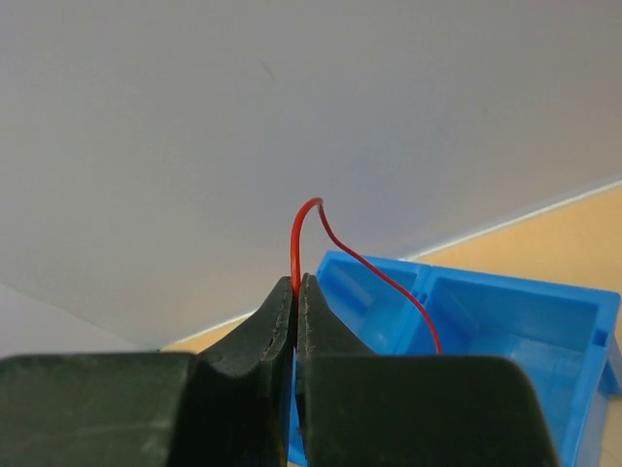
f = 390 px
The estimated depth of the surface at x=78, y=203 from the camera is 51.8 cm.
The estimated depth of the surface at x=99, y=278 from the camera is 66.8 cm.
The estimated depth of the surface at x=25, y=236 from the camera is 58.5 cm.
The estimated depth of the surface at x=432, y=251 from the camera is 53.3 cm.
The estimated depth of the surface at x=517, y=321 from the camera is 36.4 cm.
The estimated depth of the surface at x=121, y=312 from the camera is 76.5 cm.
